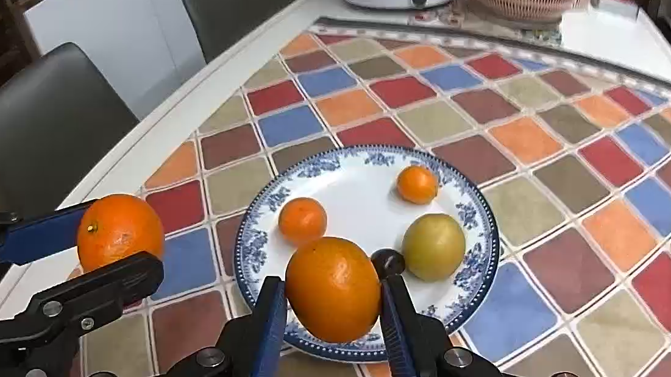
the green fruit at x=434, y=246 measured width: 0.05 m.
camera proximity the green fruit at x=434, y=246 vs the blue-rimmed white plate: The green fruit.
